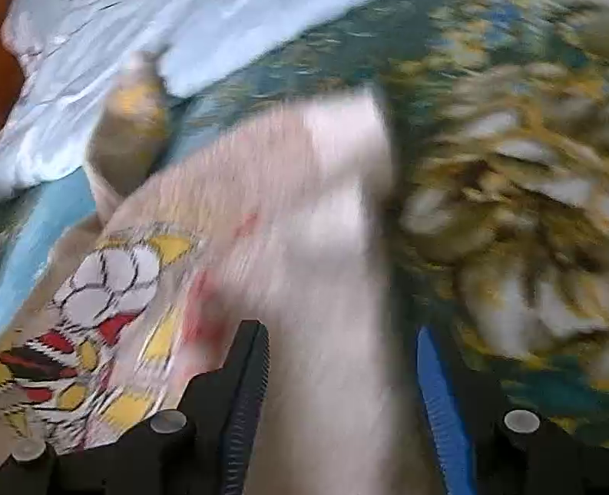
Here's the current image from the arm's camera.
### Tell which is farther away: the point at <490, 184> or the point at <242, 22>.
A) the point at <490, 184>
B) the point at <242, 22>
B)

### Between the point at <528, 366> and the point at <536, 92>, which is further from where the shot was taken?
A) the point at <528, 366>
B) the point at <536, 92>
B)

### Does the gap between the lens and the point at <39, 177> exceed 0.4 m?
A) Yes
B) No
A)

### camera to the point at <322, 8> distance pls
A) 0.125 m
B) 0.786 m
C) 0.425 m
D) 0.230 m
C)

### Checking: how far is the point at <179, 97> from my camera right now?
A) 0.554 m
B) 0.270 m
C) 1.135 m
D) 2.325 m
A)

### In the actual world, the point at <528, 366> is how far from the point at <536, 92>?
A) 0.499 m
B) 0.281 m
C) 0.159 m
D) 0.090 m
C)

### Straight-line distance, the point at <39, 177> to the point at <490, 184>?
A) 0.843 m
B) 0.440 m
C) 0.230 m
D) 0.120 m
A)

